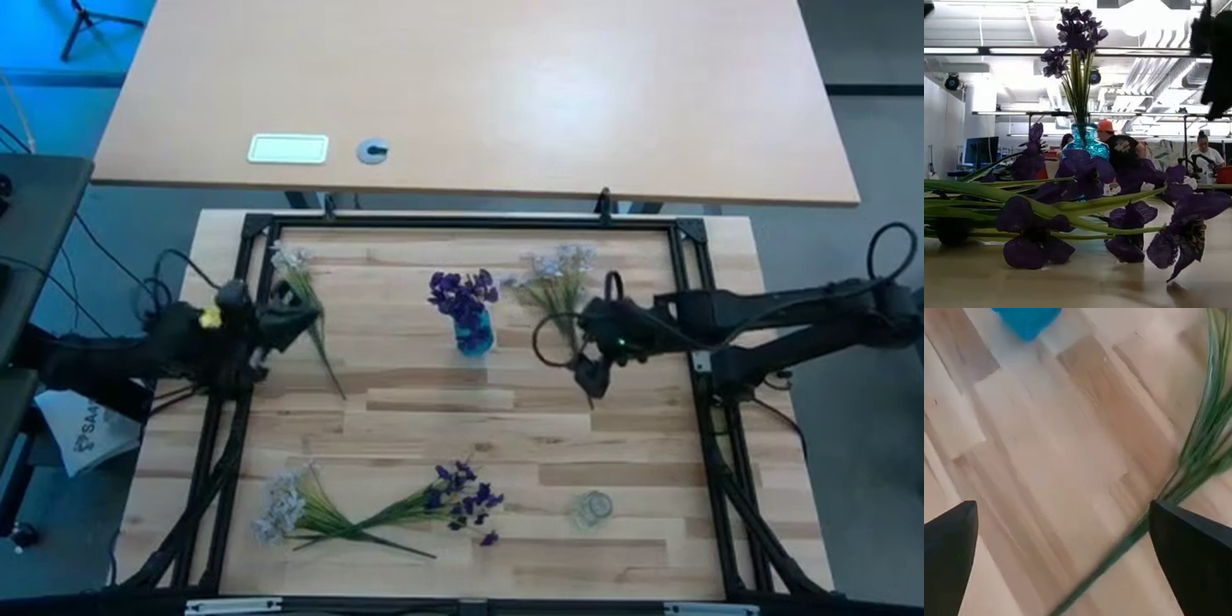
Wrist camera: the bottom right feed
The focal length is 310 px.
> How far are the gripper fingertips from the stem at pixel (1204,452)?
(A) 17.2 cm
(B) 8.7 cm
(A) 17.2 cm
